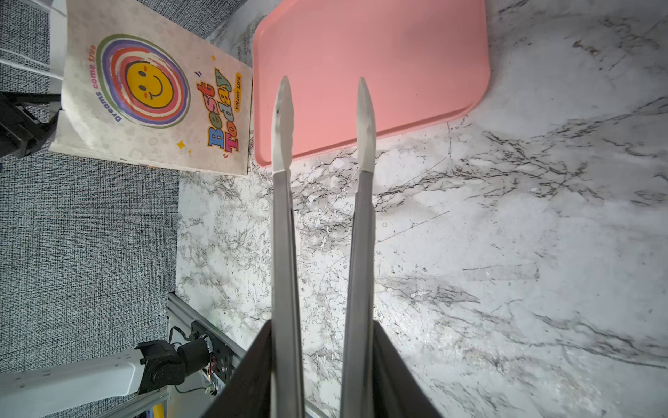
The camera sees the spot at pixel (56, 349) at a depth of 60.0 cm.
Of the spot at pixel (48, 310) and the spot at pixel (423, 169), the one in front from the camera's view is the spot at pixel (423, 169).
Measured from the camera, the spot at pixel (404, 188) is 28.0 cm away.
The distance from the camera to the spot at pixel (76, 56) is 29.5 cm.
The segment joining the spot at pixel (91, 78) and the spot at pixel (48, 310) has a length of 63.1 cm.
